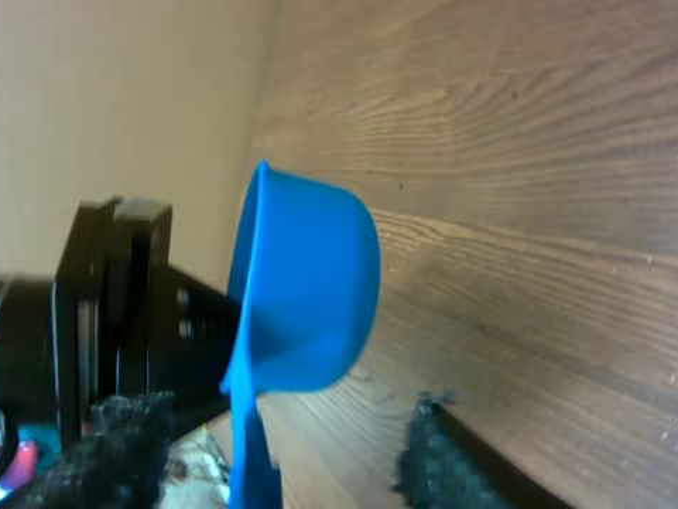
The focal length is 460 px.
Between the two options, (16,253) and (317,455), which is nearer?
(317,455)

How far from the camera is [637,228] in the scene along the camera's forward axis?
0.934 feet

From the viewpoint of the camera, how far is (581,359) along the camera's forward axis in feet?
0.979

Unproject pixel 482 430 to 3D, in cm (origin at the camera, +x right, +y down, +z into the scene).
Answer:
(10.4, 12.8, 34.6)

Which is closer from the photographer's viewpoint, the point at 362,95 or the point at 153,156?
the point at 362,95

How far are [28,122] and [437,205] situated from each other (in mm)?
588

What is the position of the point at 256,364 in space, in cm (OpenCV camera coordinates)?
(-2.7, 3.5, 14.5)

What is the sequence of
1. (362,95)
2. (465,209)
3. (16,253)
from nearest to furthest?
(465,209)
(362,95)
(16,253)

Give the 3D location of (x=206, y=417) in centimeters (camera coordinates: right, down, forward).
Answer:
(-4.9, 6.1, 16.7)

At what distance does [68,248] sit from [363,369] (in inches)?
14.37

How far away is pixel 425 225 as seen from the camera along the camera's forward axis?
42.6 centimetres

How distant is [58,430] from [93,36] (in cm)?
68.0

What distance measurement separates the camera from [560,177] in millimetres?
329

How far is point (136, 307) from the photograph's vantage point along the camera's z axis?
0.512 ft

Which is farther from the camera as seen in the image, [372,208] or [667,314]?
[372,208]

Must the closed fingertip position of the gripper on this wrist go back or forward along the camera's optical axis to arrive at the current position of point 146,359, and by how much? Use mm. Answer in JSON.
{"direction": "forward", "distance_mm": 47}

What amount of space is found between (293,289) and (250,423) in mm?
43

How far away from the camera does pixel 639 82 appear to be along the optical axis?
0.297m

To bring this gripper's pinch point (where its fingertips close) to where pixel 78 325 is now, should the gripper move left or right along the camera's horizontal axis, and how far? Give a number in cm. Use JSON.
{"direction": "left", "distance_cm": 6.7}

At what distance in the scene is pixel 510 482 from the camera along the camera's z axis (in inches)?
2.49

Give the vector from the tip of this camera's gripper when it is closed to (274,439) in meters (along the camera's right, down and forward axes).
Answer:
(-0.074, 0.203, 0.491)

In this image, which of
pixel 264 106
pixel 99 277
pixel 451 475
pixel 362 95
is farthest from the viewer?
pixel 264 106

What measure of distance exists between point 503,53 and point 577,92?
8.2cm

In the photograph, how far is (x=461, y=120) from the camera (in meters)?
0.411

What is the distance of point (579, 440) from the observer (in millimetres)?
292

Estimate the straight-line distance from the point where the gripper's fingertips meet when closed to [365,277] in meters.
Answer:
0.069

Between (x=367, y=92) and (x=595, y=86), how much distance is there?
0.872 ft
